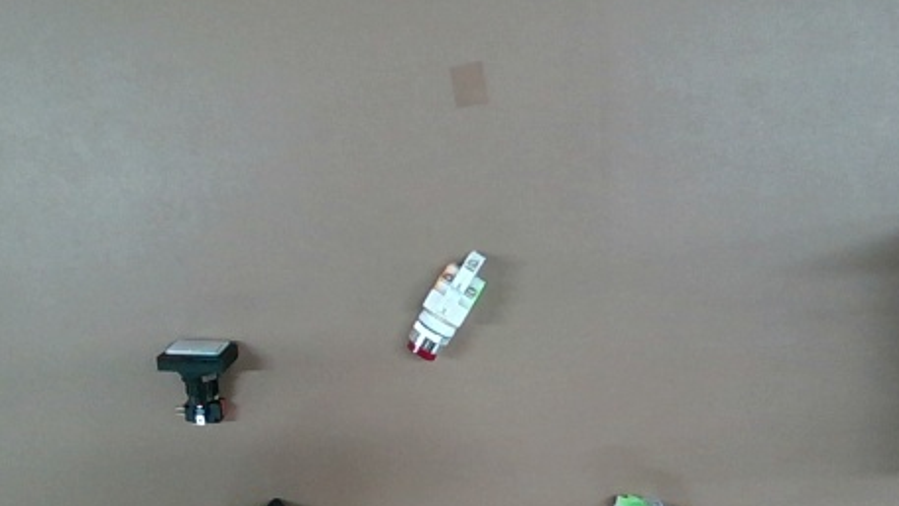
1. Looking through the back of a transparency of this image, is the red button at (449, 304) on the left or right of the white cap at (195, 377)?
left
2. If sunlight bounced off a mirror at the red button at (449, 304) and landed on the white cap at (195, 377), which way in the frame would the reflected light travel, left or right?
left
